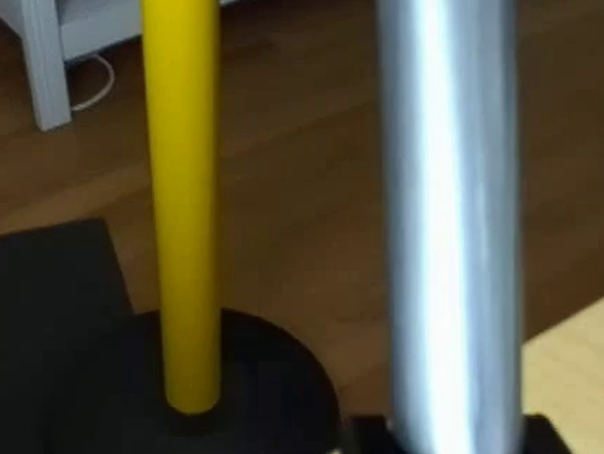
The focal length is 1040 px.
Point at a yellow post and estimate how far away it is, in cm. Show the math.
Location: (182, 124)
Opposite edges: (147, 128), (218, 124)
Span in the image = sqrt((218 - 147)^2 + (128 - 124)^2) = 71 px
Physical span ≈ 6.1 cm
Distance = focal length * physical span / span in the image = 1040 * 6.1 / 71 = 89.4 cm
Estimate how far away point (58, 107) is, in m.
1.615
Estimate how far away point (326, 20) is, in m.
1.843
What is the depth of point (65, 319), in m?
1.378
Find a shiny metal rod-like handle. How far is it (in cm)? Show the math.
Location: (451, 152)
Opposite edges: (384, 175), (519, 170)
Span in the image = sqrt((519 - 384)^2 + (175 - 170)^2) = 135 px
Physical span ≈ 1.8 cm
Distance = focal length * physical span / span in the image = 1040 * 1.8 / 135 = 13.9 cm
